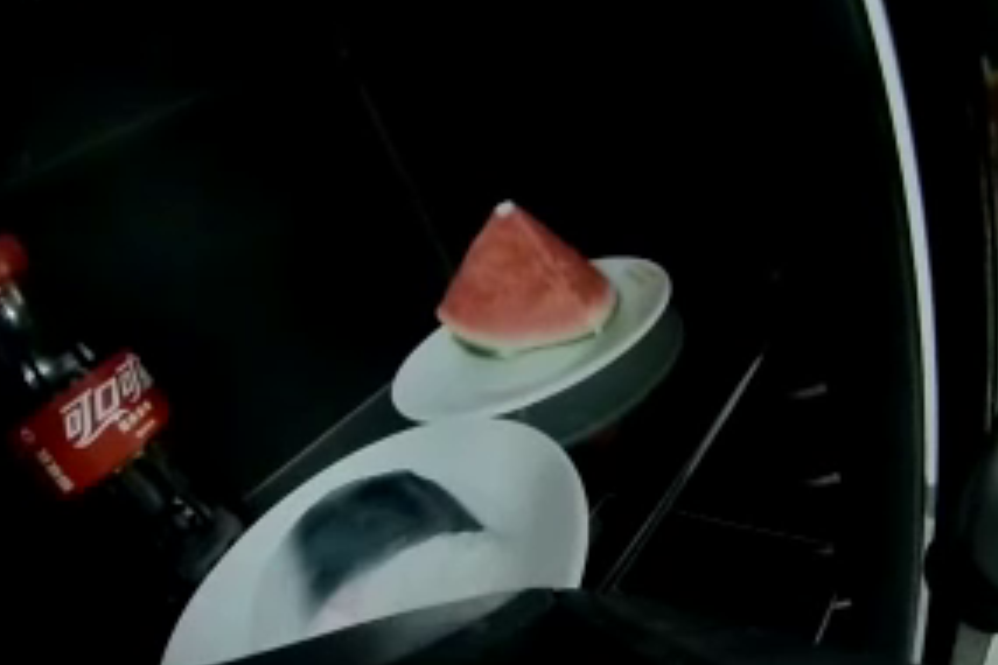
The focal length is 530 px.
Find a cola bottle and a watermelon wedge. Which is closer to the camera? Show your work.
Cola bottle: pixel (82, 414), depth ~ 14.1 cm
Watermelon wedge: pixel (527, 288), depth ~ 23.4 cm
Depths: 14.1 < 23.4
Answer: cola bottle
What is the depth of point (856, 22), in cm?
18.1
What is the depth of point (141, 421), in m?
0.161
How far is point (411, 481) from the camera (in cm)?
17.1
